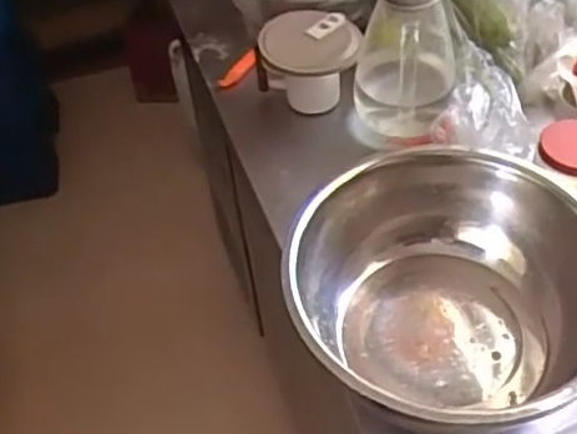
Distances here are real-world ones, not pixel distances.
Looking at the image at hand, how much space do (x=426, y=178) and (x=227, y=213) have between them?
770 mm

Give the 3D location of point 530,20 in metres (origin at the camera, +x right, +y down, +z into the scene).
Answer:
(0.357, -0.290, 1.067)

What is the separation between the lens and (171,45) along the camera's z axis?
1.939m

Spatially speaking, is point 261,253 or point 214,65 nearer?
point 214,65

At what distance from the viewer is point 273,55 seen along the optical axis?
108.2 centimetres

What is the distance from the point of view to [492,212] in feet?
2.742

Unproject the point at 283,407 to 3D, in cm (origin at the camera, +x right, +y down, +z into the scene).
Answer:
(-0.9, 39.7, 158.2)

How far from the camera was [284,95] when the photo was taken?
1.084 metres

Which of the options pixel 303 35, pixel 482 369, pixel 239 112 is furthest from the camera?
pixel 239 112

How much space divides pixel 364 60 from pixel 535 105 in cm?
25.9

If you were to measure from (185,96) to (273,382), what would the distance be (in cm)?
102.6

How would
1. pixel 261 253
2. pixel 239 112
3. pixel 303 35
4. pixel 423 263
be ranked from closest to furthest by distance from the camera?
1. pixel 423 263
2. pixel 303 35
3. pixel 239 112
4. pixel 261 253

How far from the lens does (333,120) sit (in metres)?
1.082

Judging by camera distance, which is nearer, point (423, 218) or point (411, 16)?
point (423, 218)

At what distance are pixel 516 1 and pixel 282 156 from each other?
410mm

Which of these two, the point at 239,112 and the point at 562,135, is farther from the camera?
the point at 239,112

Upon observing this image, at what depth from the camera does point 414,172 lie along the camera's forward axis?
859 millimetres

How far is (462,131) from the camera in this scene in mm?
974

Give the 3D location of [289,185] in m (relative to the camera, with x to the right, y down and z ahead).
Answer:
(0.002, -0.042, 0.976)

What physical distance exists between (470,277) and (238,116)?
459mm

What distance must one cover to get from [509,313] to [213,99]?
0.565 metres

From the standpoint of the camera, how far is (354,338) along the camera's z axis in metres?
0.822

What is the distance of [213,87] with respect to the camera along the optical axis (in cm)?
116.5
